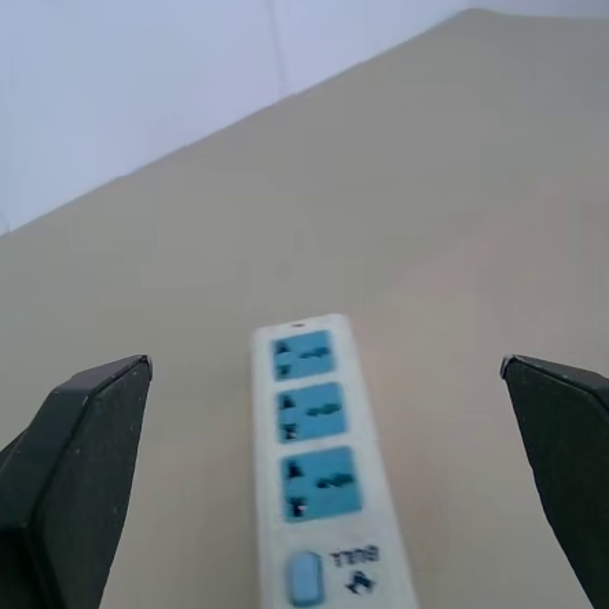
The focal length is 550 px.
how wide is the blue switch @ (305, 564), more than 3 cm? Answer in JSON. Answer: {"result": false}
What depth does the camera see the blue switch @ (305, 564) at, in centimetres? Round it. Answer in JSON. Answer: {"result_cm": 20}
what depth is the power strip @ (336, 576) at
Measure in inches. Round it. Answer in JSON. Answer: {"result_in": 8}
